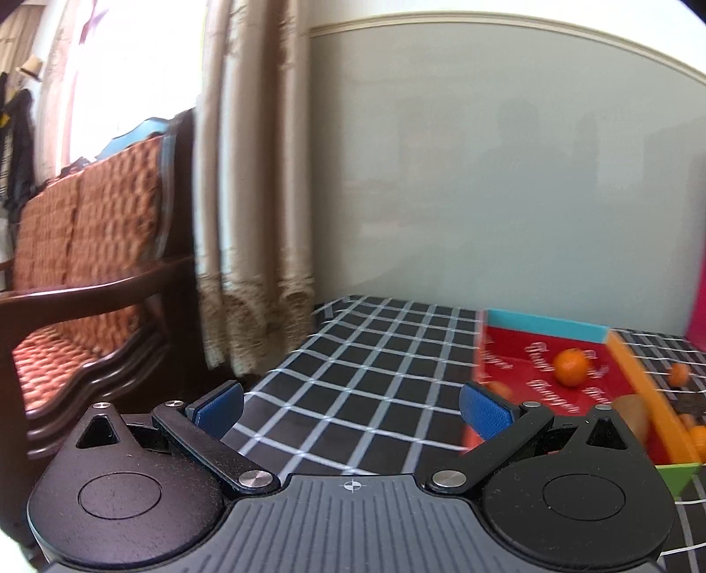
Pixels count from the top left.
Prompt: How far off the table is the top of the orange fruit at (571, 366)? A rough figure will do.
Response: 4 cm

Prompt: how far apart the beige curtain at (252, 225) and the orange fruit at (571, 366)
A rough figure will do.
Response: 50 cm

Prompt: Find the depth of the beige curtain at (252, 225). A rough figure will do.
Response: 52 cm

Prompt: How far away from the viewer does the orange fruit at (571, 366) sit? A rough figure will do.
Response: 28 cm

